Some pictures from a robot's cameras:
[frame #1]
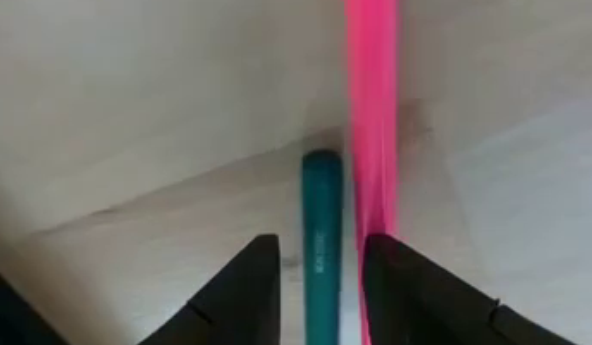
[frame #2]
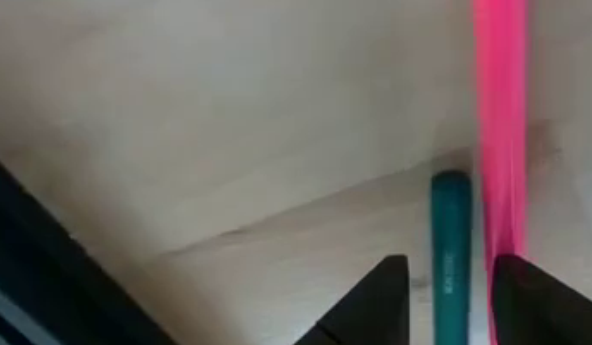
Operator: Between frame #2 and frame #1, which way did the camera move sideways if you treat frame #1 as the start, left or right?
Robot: left
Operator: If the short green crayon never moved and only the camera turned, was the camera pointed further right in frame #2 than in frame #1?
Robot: no
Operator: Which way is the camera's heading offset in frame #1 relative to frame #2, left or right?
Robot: right
